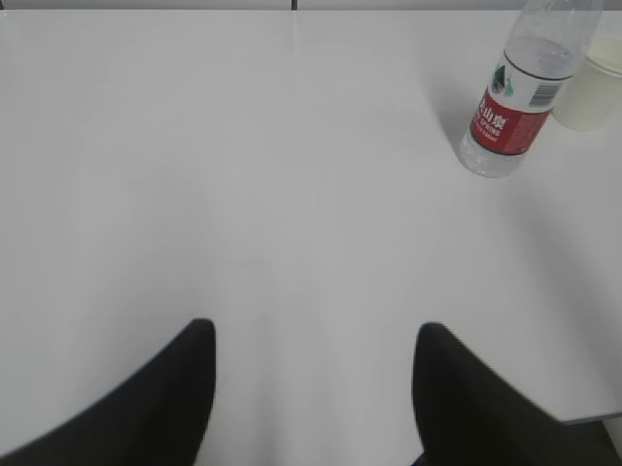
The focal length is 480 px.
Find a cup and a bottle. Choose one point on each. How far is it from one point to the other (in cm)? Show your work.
Cup: pixel (595, 86), depth ≈ 49.1 cm
Bottle: pixel (517, 102), depth ≈ 41.2 cm
Offset across the image ≈ 11.8 cm
Depth offset = 49.1 − 41.2 = 7.9 cm
Distance = √(offset across the image² + depth offset²) = √(11.8² + 7.9²) = 14.2 cm
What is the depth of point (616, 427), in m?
0.331
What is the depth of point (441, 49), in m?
0.658
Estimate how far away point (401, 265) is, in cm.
40.6
